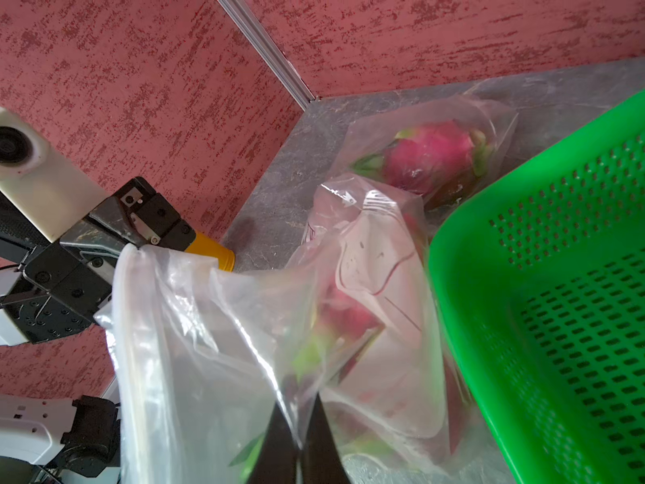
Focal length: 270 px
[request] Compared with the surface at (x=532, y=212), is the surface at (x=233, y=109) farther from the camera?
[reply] Yep.
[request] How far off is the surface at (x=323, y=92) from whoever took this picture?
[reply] 71.4 centimetres.
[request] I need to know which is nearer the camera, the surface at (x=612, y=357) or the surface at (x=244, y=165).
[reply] The surface at (x=612, y=357).
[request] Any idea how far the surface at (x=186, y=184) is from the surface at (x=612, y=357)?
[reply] 74.5 centimetres.
